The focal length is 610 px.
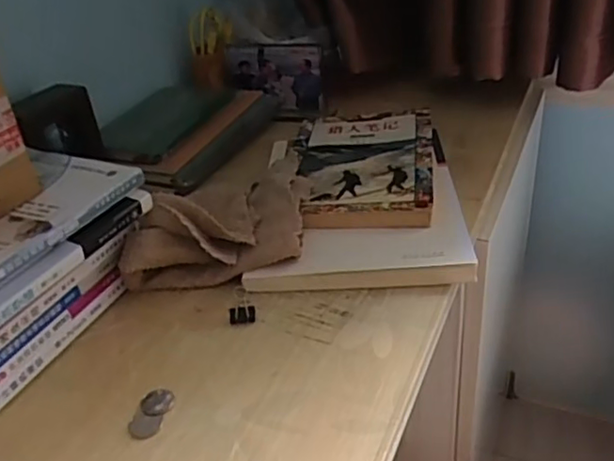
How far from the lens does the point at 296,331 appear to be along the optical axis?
0.449 metres

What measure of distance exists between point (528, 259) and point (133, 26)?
34.45 inches

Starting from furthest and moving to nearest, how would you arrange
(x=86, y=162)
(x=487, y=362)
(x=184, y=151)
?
1. (x=487, y=362)
2. (x=184, y=151)
3. (x=86, y=162)

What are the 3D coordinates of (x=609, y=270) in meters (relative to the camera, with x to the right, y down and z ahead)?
(0.505, 0.067, 1.008)

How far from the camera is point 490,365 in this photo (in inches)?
49.09

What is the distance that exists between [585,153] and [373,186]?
1.519 feet

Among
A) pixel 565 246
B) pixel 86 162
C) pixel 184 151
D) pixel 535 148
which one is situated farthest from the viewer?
pixel 565 246

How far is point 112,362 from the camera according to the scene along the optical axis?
0.439 metres

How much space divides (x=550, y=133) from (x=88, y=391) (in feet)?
2.277

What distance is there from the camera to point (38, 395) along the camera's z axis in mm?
416

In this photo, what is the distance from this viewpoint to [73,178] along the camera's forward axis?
0.468 meters

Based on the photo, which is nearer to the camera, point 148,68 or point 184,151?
point 184,151

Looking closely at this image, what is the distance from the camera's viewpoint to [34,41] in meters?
1.340

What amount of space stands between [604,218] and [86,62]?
1108 millimetres

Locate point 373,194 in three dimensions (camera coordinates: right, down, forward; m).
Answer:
(0.060, -0.033, 0.547)

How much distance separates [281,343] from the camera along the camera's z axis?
439mm

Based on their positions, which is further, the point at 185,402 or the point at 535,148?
the point at 535,148

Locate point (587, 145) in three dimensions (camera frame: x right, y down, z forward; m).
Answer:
(0.400, -0.121, 0.864)

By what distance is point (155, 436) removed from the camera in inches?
14.99

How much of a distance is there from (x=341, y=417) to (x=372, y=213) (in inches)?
7.93

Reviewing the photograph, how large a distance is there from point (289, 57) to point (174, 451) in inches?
20.12

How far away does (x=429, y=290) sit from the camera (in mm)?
475

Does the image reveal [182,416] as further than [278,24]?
No
